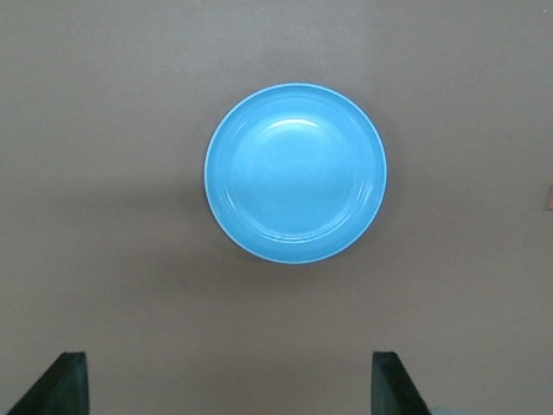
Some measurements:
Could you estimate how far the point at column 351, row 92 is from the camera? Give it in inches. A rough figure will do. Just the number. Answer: 21
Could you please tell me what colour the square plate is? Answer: The plate is round, and it's blue.
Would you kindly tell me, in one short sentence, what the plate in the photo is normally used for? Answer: It is normally used for serving food.
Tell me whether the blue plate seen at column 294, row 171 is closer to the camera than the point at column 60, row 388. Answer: No
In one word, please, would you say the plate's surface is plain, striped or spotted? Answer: Plain
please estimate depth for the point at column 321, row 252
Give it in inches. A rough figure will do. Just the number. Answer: 21
